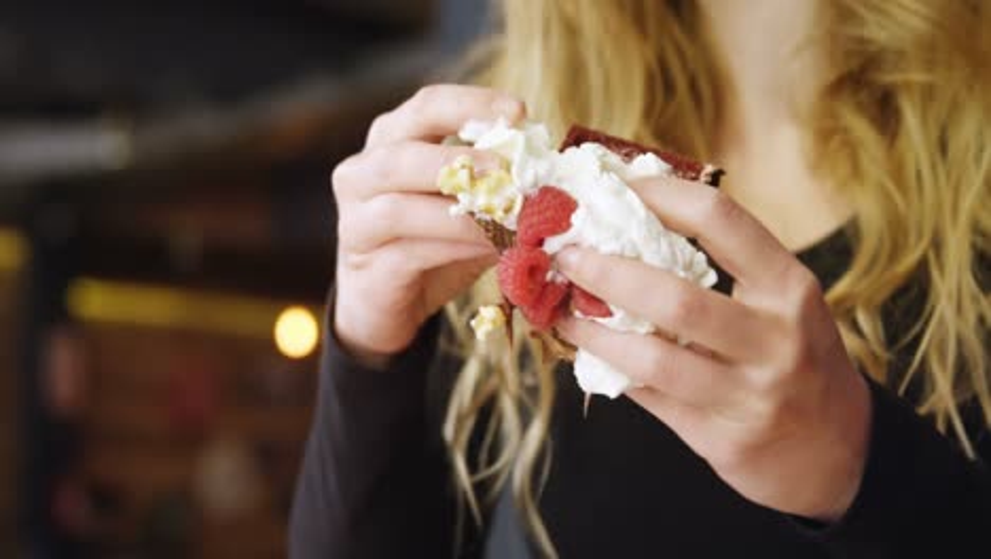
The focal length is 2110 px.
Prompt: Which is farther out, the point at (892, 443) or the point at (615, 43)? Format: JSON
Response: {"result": "point at (615, 43)"}

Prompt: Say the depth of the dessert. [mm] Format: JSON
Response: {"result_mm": 720}

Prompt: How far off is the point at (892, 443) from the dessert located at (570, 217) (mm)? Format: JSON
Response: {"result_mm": 132}

